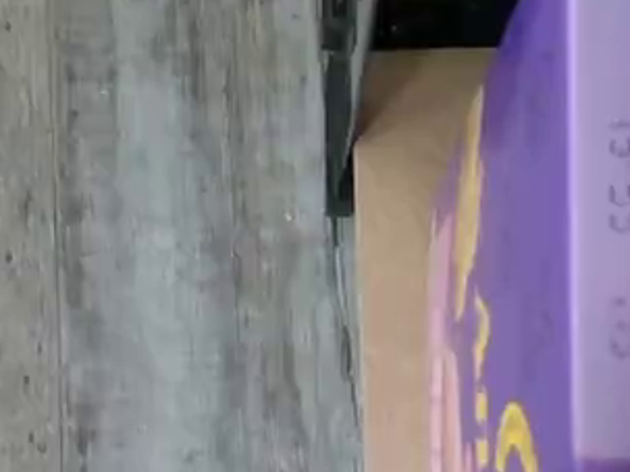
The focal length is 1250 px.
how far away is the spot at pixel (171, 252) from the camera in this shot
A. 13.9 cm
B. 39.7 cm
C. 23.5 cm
B
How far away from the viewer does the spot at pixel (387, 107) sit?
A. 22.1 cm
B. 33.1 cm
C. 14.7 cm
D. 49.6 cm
B
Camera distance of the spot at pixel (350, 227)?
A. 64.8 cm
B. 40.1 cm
B
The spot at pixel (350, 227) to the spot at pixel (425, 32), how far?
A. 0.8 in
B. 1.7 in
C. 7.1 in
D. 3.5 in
D
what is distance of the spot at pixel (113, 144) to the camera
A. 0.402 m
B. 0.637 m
A
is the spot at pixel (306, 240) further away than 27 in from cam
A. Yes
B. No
B
